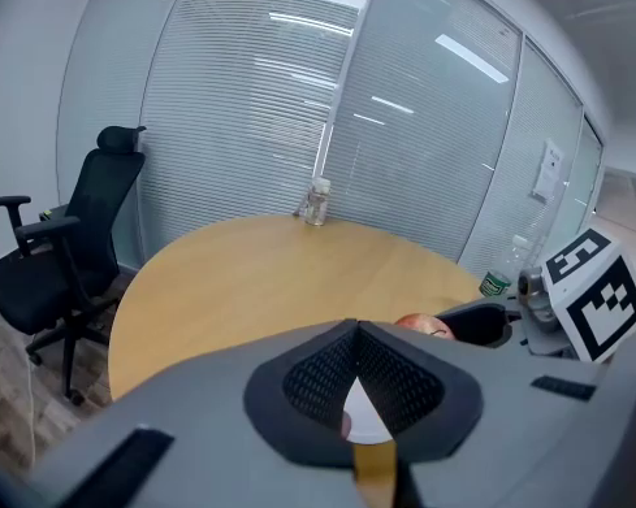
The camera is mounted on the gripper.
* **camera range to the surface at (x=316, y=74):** 0.68 m.
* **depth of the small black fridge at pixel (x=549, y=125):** Not in view.
